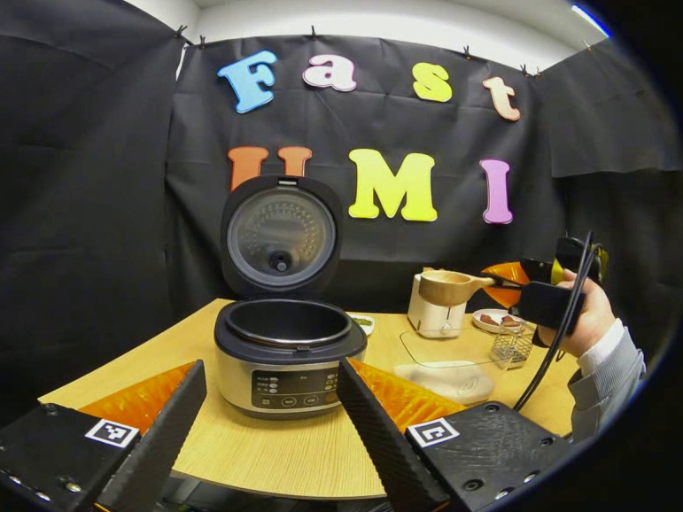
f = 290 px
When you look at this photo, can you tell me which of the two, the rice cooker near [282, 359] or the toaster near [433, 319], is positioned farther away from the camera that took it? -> The toaster.
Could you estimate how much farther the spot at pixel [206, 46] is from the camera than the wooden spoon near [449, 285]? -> Roughly 0.474m.
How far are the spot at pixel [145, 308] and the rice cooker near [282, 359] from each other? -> Roughly 0.853m.
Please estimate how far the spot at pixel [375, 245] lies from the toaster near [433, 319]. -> Roughly 0.427m.
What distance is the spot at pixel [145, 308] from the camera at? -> Roughly 0.852m.
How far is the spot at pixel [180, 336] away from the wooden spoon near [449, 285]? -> Roughly 0.591m.
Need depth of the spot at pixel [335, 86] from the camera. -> Roughly 0.977m.
